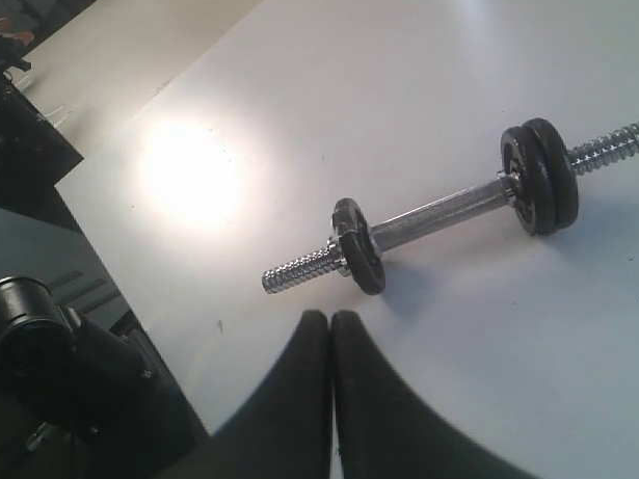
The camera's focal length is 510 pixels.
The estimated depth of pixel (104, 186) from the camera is 937 millimetres.
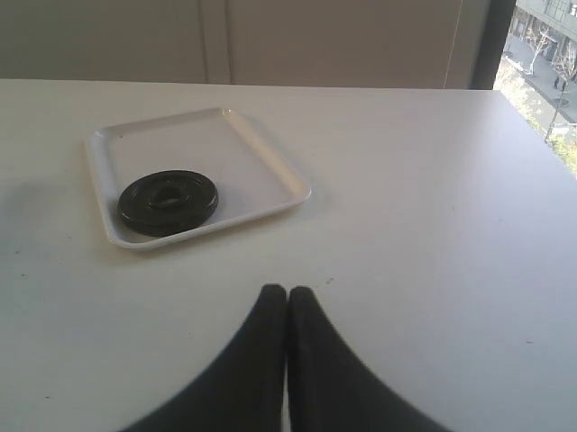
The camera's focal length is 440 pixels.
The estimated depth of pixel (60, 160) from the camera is 537 millimetres.
